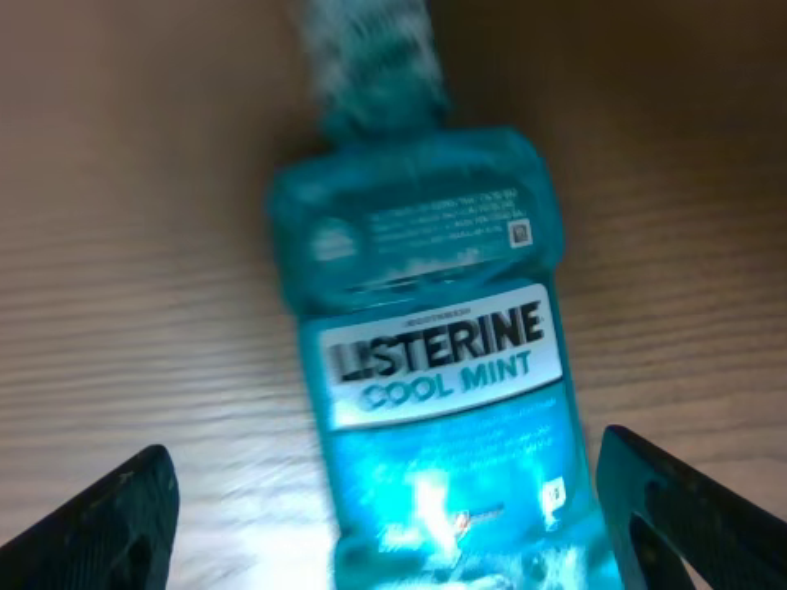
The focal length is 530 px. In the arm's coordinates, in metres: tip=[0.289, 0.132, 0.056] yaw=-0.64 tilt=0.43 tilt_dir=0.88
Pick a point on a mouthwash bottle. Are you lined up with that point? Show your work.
Mouthwash bottle: at (418, 328)
Spot straight below the gripper: (371, 436)
Error right in the picture ≈ 0.011 m
Error up in the picture ≈ 0.027 m
Picture right, in the arm's axes = (cos(yaw), sin(yaw)) = (cos(-0.64), sin(-0.64)) = (0.802, -0.597)
Picture up, in the arm's axes = (-sin(yaw), cos(yaw)) = (0.597, 0.802)
Move = error right × picture right + error up × picture up = 0.011 × (0.802, -0.597) + 0.027 × (0.597, 0.802) = (0.025, 0.015) m
Goal = tip + move = (0.289, 0.132) + (0.025, 0.015) = (0.314, 0.147) m
Length of the move = √(0.025² + 0.015²) = 0.029 m
Lined up (within 0.02 m)? 0.029 ≥ 0.02, so no
